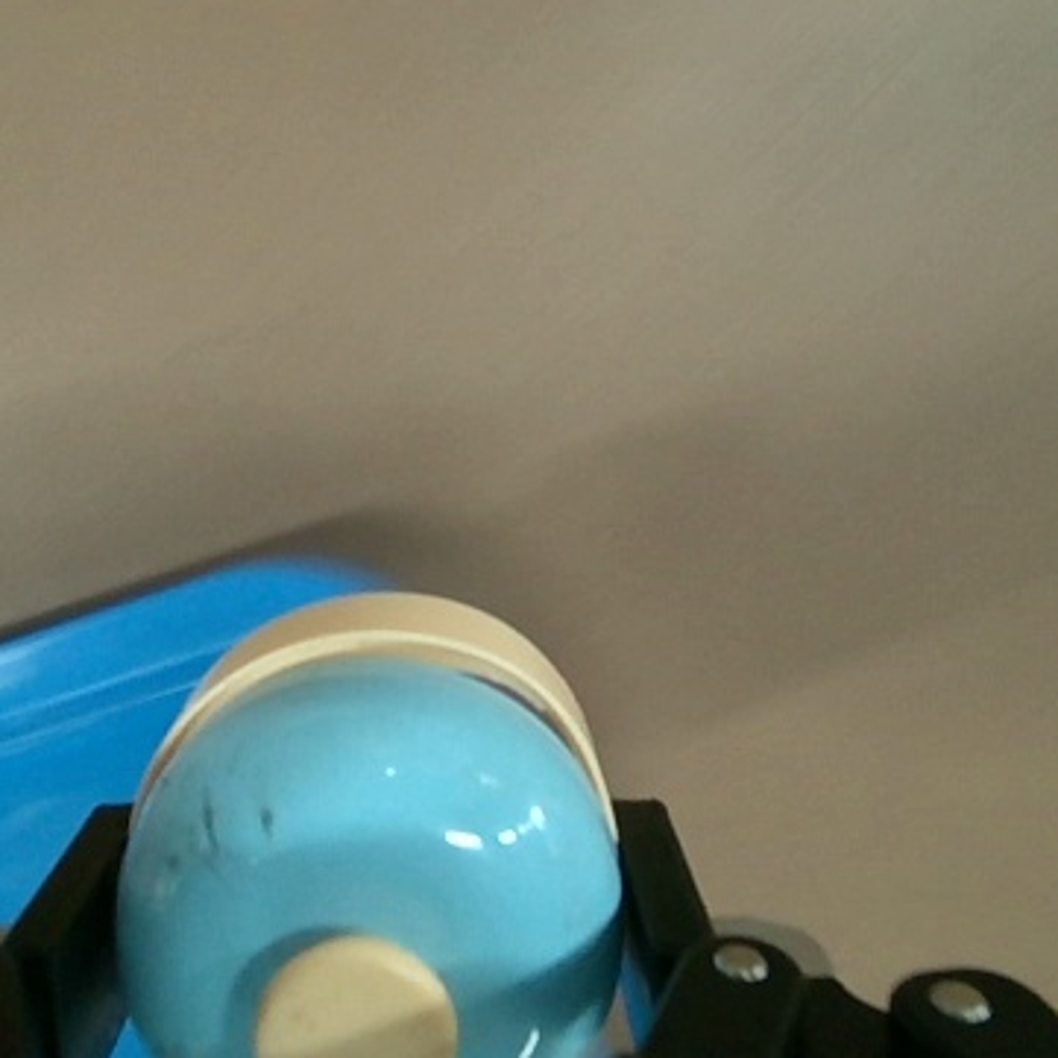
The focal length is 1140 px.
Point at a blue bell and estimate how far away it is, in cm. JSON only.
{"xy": [376, 874], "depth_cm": 11.2}
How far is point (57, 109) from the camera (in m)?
0.23
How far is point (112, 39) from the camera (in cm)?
23.4
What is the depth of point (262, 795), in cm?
11.6
